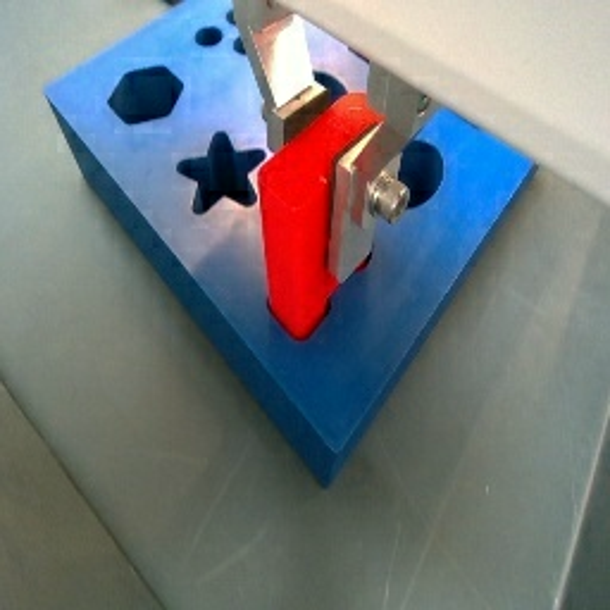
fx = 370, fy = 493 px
Question: Checking: how far is pixel (122,494) from my camera right now?
Answer: about 17.6cm

Question: How much further from the camera does pixel (432,508) appear to be than pixel (444,82)?
Answer: about 10.7cm

Question: Find the depth of pixel (370,344).
Answer: about 15.8cm

Question: How far from the camera would you say pixel (496,156) is?
Answer: about 20.6cm

Question: Depth reading at pixel (227,406)?
Answer: about 19.5cm

Question: Work out how far pixel (225,203) is from pixel (122,494).
Answer: about 11.6cm

